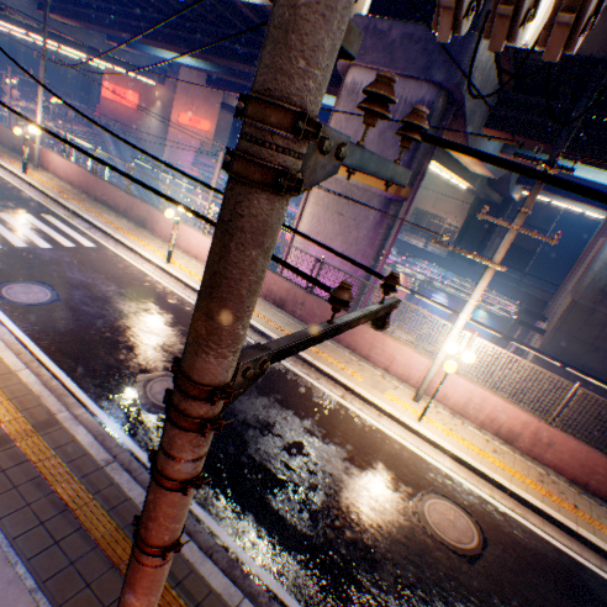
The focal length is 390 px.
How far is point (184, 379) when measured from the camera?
4.62 feet

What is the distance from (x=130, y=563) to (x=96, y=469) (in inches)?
180

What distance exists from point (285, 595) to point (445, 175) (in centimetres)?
2215

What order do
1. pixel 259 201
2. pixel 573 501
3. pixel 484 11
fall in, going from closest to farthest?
pixel 259 201 < pixel 573 501 < pixel 484 11

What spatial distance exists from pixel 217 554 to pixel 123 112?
49693 millimetres

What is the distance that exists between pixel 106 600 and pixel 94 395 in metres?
3.90

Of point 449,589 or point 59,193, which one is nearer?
point 449,589

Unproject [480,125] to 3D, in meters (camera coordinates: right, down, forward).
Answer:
(6.26, -6.32, 15.00)

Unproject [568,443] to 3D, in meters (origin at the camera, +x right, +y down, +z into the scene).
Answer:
(6.48, 3.49, 10.04)

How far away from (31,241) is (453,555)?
564 inches

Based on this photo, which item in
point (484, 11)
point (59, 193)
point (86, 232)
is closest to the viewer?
point (484, 11)

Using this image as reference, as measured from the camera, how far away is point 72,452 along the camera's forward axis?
5688 mm

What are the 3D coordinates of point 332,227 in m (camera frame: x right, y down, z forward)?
(0.97, -2.64, 14.28)

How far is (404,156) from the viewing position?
41.9 ft

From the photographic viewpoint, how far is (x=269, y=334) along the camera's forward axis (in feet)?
38.7

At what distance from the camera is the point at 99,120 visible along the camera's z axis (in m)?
42.6

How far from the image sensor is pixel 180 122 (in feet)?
136

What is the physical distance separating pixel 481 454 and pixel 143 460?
795 centimetres

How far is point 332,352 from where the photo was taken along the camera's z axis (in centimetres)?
1221

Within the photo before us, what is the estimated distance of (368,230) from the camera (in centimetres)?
1365

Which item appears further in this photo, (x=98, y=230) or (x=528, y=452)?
(x=98, y=230)

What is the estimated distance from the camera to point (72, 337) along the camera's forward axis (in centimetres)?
860
